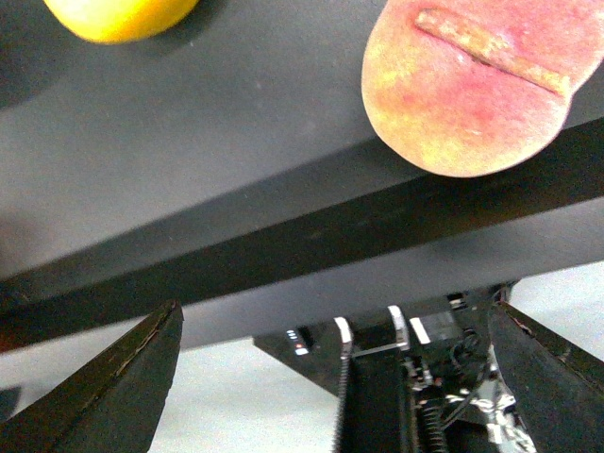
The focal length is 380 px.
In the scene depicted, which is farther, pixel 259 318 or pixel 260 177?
pixel 260 177

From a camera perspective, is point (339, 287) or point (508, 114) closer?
point (508, 114)

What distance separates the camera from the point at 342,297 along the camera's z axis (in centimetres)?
16.3

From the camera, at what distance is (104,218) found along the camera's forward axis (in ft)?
0.832

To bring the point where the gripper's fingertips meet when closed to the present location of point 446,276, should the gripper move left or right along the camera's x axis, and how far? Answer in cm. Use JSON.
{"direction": "right", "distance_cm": 5.0}

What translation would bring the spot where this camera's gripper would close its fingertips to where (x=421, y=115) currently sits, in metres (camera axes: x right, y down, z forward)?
(0.035, -0.064, 0.033)

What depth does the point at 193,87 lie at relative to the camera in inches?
8.06

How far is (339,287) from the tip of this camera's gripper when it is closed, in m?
0.062

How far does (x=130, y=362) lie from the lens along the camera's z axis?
0.074 m

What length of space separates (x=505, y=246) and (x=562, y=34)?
7.1cm

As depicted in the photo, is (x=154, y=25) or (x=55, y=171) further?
(x=55, y=171)

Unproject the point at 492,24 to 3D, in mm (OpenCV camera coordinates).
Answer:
(61, -66, 119)

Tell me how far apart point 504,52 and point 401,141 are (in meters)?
0.042

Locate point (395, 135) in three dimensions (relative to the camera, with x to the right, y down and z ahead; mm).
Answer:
(35, -36, 140)

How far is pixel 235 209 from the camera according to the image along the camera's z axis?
0.755 ft

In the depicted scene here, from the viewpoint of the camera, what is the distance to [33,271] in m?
0.288

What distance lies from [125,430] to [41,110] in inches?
9.08

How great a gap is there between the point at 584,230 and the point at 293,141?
0.137 m

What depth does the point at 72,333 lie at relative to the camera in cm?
22.6

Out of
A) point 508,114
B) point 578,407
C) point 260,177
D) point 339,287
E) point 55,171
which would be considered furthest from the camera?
point 55,171

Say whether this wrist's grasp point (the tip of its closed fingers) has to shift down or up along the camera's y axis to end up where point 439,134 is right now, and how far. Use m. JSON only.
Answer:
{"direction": "up", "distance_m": 0.057}

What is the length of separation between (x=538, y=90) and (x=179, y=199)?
0.633 ft

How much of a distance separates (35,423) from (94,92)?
209 mm

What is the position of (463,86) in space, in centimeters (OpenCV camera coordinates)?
(5.5, -4.9, 12.6)

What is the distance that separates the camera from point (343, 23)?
0.177 m

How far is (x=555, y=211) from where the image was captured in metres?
0.131

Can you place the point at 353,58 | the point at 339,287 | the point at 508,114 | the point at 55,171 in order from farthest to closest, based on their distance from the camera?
the point at 55,171 → the point at 353,58 → the point at 339,287 → the point at 508,114
